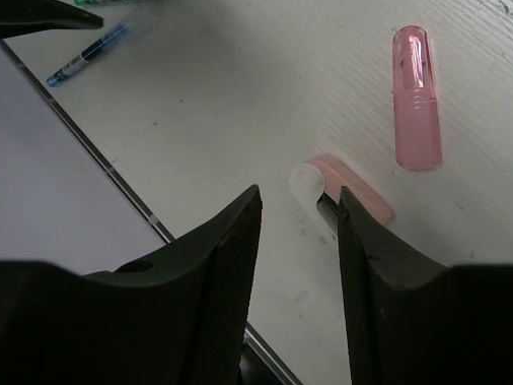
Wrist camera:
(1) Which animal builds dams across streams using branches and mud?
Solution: The beaver.
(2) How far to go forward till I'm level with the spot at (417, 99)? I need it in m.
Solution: It's 0.092 meters.
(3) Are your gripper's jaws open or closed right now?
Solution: They are open.
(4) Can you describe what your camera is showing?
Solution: Two dark gripper fingers hang over a pale surface with a small pink and white object between them, a translucent pink capsule-shaped item nearby, and a blue pen-like item toward the upper left.
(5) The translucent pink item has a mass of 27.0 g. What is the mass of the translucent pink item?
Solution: 27.0 g
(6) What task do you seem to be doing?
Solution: I seem to be reaching down to pick up a small pink and white object from a pale surface.
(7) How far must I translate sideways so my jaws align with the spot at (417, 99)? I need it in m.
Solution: 0.066 meters to the right or so.
